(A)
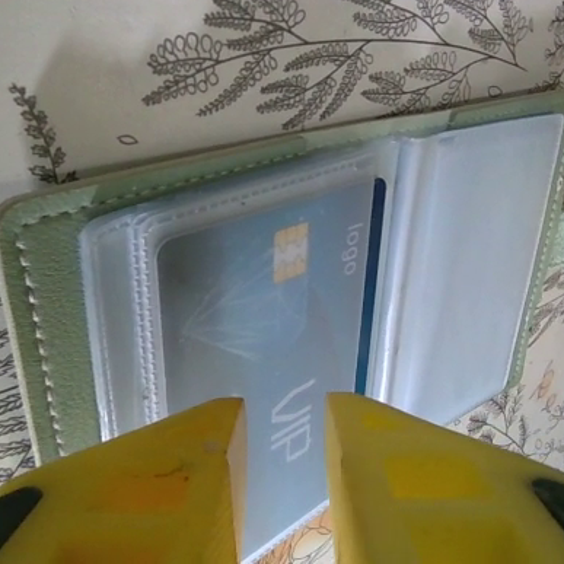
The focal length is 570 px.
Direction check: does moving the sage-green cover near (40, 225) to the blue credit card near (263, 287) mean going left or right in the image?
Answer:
right
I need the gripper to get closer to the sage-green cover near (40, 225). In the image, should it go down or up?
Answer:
up
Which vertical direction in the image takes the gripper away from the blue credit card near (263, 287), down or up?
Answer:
down
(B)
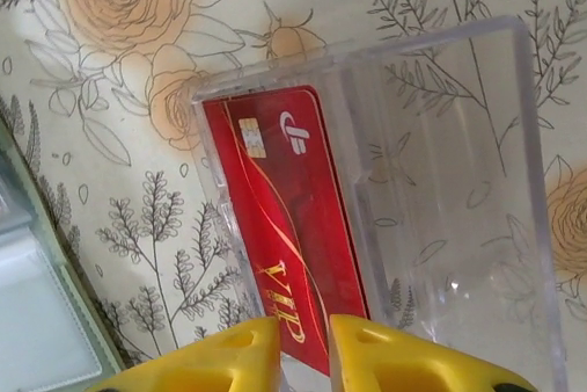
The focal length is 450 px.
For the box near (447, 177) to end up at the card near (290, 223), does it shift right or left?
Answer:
left
